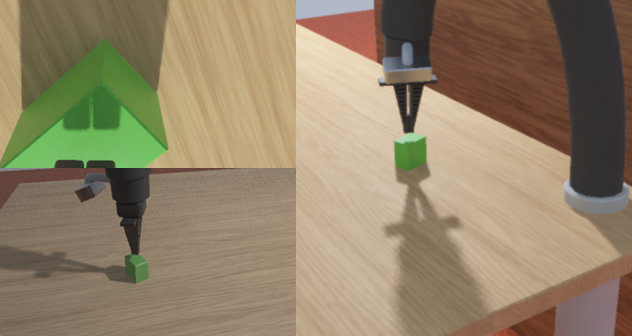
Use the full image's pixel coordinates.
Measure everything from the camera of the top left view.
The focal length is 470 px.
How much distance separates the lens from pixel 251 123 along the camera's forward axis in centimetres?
18.5

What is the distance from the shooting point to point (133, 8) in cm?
16.5

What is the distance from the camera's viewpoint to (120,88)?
140 millimetres

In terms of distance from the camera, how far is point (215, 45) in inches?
6.78
